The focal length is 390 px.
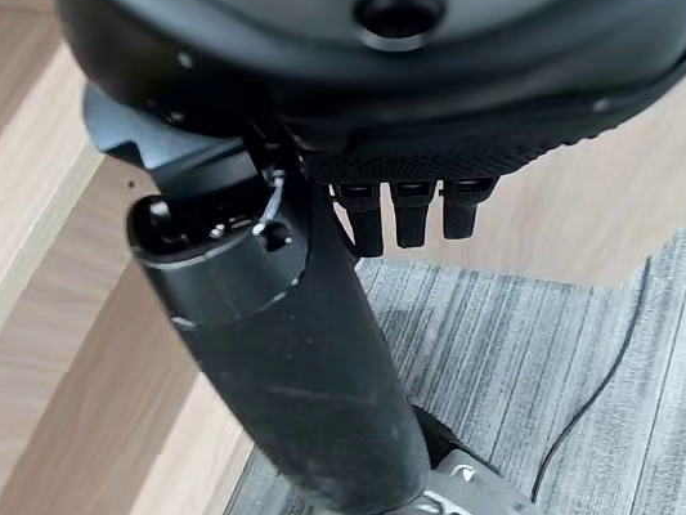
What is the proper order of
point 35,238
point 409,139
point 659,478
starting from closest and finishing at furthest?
point 409,139 < point 35,238 < point 659,478

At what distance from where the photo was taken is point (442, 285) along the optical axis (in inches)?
25.71

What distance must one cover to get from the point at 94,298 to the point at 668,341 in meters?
0.888

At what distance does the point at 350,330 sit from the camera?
8.4cm

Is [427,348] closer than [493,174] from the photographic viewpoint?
No

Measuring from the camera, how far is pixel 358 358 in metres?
0.086

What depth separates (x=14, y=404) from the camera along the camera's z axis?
0.584m

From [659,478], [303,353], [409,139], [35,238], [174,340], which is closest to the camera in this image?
[409,139]

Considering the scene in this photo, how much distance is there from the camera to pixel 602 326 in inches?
21.92

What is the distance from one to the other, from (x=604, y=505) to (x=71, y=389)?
0.837 meters

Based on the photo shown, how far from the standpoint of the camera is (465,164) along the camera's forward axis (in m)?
0.068

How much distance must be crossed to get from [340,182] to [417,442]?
8.7cm

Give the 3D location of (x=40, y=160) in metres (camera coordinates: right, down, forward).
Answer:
(-0.235, -0.075, 0.319)

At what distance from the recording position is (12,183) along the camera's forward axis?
31.8 cm

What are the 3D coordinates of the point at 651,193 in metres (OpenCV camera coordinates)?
(0.246, -0.051, 0.298)

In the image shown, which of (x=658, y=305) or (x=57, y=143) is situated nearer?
(x=57, y=143)

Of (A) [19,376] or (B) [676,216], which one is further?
(A) [19,376]

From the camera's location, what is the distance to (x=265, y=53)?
4.7 centimetres

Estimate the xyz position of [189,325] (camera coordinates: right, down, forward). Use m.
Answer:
(-0.028, 0.013, 0.072)

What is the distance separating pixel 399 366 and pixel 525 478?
240 millimetres

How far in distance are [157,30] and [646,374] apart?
2.243 feet

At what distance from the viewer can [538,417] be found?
541mm

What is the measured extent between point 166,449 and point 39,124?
1.595 ft
